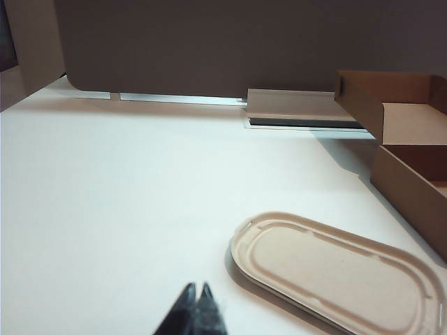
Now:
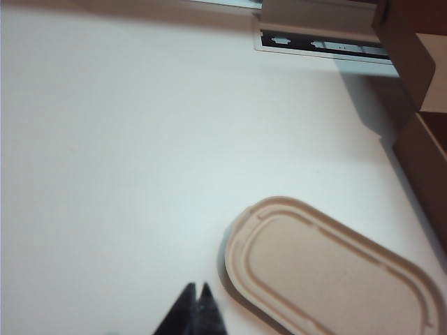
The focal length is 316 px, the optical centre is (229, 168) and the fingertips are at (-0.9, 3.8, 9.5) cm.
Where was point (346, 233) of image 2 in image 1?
[338, 235]
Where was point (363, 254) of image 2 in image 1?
[356, 249]
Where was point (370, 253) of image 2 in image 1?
[362, 247]
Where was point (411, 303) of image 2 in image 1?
[408, 281]
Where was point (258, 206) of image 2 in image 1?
[257, 218]
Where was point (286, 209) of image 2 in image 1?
[282, 221]
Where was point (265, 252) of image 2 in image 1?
[268, 251]
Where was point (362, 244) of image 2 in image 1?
[353, 242]
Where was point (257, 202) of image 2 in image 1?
[255, 215]
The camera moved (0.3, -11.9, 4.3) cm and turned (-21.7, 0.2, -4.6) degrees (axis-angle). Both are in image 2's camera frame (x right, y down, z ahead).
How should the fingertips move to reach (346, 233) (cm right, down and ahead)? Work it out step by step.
Same point in image 1: (338, 235)
Lens distortion: small
Without the rotation = (338, 235) rotated by (21.7, -0.2, 4.6) degrees = (335, 122)
Shift in y = 122 - 233 = -111 px
Pixels from centre = 122 - 168 = -46 px
Depth = (focal length * move down - pixels from centre * move ahead) / shift = (316 * (-11.9) - (-46) * 4.3) / (-111) = (-3760.4 - (-197.8)) / (-111) = -3562.6 / (-111) = 32.1 cm
Right of the camera = (x - centre x) * depth / focal length = (346 - 229) * 32.1 / 316 = 11.9 cm
Down from the camera = (y - centre y) * depth / focal length = (233 - 168) * 32.1 / 316 = 6.6 cm
Offset = (right, down, depth) - fingertips = (11.9, 6.6, 32.1) - (-0.9, 3.8, 9.5) = (12.8, 2.8, 22.6) cm
Between the fingers? no
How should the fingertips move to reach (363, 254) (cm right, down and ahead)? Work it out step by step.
Same point in image 1: (356, 249)
Lens distortion: small
Without the rotation = (356, 249) rotated by (21.7, -0.2, 4.6) degrees = (349, 137)
Shift in y = 137 - 254 = -117 px
Pixels from centre = 137 - 168 = -31 px
Depth = (focal length * move down - pixels from centre * move ahead) / shift = (316 * (-11.9) - (-31) * 4.3) / (-117) = (-3760.4 - (-133.3)) / (-117) = -3627.1 / (-117) = 31.0 cm
Right of the camera: about 13.0 cm
Down from the camera: about 8.4 cm
Offset = (right, down, depth) - fingertips = (13.0, 8.4, 31.0) - (-0.9, 3.8, 9.5) = (13.9, 4.6, 21.5) cm
Between the fingers? no
